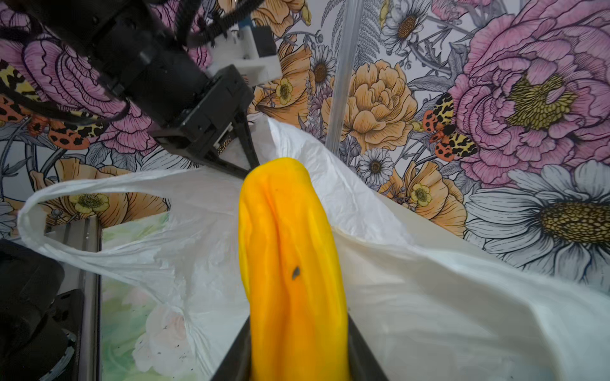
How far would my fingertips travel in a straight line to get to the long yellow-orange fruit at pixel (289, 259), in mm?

I estimate 32 mm.

